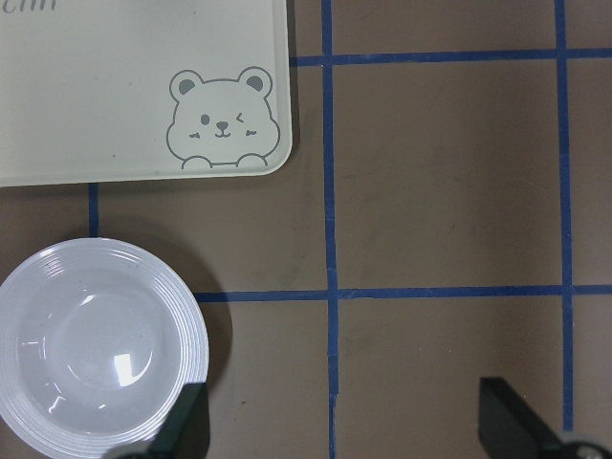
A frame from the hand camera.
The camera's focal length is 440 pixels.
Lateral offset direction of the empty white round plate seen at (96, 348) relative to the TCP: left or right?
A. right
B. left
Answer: B.
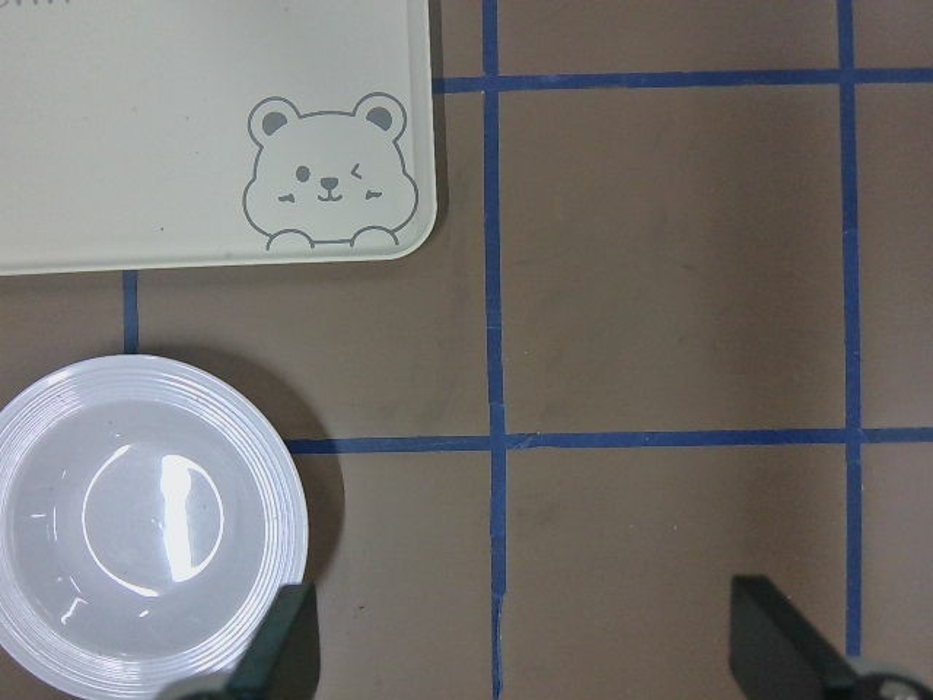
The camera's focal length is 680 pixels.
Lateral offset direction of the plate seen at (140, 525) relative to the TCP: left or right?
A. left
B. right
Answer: A.
